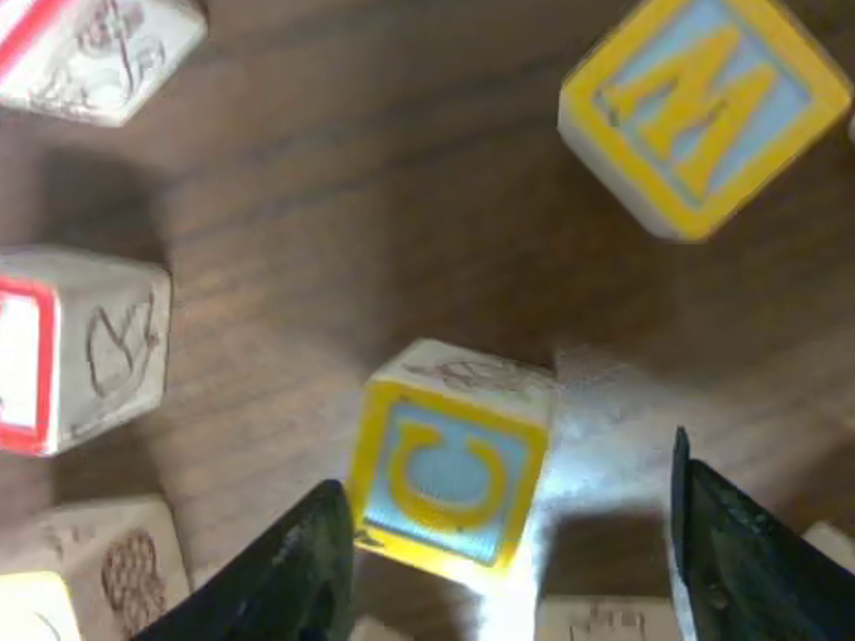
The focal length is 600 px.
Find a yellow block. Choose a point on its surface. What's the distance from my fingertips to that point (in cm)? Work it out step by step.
Where the fingertips would meet: at (494, 526), depth ~ 9.5 cm
Yellow block: at (458, 408), depth ~ 9.3 cm
Ahead = object depth - fingertip depth = 9.3 - 9.5 = -0.2 cm
Right of the fingertips ~ -0.6 cm
Down from the fingertips ~ -1.9 cm
Total distance = sqrt(ahead**2 + right**2 + down**2) = sqrt((-0.2)**2 + (-0.6)**2 + (-1.9)**2) = 2.0 cm
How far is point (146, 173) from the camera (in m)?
0.12
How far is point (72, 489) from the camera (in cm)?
13.6
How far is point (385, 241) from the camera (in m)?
0.12
